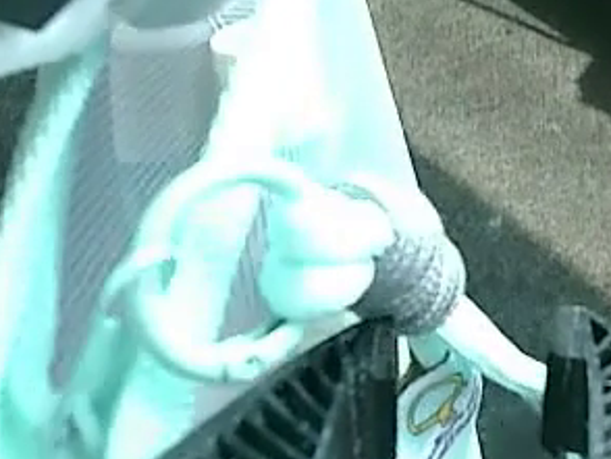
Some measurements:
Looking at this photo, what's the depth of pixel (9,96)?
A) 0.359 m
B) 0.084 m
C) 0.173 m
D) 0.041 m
A
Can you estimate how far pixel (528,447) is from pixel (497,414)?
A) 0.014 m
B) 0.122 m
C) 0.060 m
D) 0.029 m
A
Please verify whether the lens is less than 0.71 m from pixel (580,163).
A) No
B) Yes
B
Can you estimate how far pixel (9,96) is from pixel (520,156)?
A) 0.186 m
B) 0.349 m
A
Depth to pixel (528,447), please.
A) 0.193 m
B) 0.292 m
B
